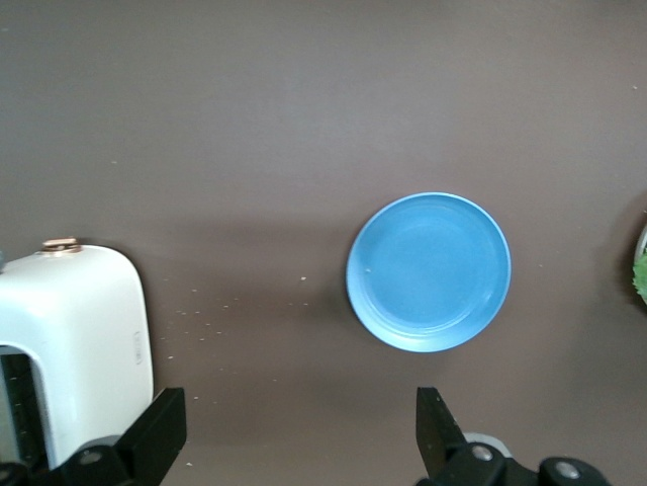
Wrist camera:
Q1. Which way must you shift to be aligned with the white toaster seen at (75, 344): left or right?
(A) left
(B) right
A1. A

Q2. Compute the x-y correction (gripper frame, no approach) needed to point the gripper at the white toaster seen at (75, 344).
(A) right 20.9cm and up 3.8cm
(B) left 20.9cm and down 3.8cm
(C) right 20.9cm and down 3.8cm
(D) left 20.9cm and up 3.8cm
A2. B

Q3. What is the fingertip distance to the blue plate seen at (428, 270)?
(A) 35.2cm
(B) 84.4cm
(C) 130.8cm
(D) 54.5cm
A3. A

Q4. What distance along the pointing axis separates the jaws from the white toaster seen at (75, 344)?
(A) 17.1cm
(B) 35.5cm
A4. A

